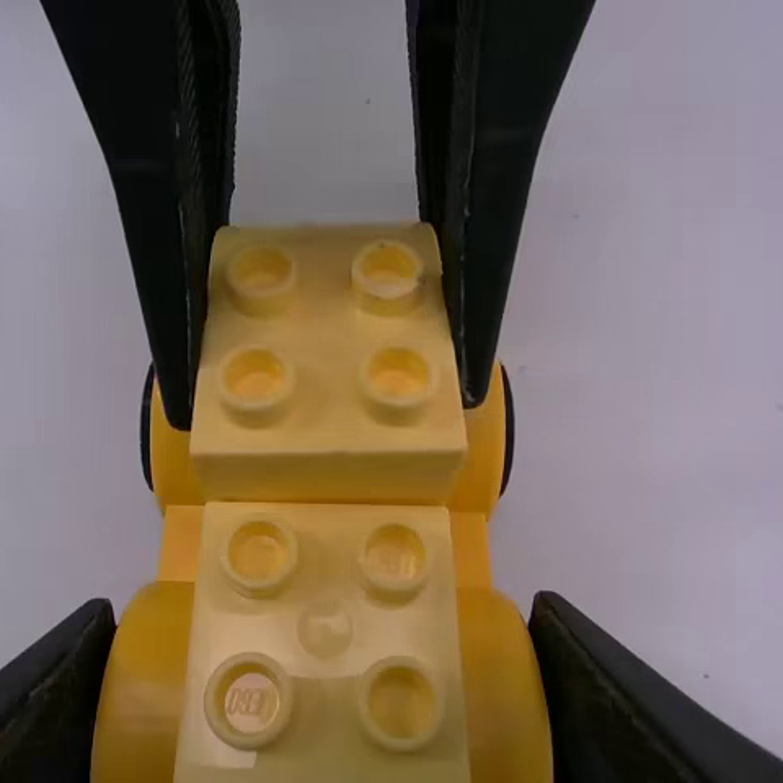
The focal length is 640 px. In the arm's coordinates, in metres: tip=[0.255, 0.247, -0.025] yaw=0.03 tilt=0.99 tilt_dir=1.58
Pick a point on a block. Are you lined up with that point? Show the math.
Block: pixel (327, 676)
Going straight down, the gripper lands at: (324, 633)
Offset right in the image ≈ 0.000 m
Offset up in the image ≈ -0.009 m
Image right, in the arm's axes = (cos(yaw), sin(yaw)) = (cos(0.03), sin(0.03)) = (1.000, 0.030)
Image up, in the arm's axes = (-sin(yaw), cos(yaw)) = (-0.030, 1.000)
Move = offset right × image right + offset up × image up = 0.000 × (1.000, 0.030) + (-0.009) × (-0.030, 1.000) = (0.000, -0.009) m
Target = tip + move = (0.255, 0.247) + (0.000, -0.009) = (0.255, 0.238) m
Distance to move = √(0.000² + (-0.009)²) = 0.009 m
Lined up (within 0.02 m)? 0.009 < 0.02, so yes
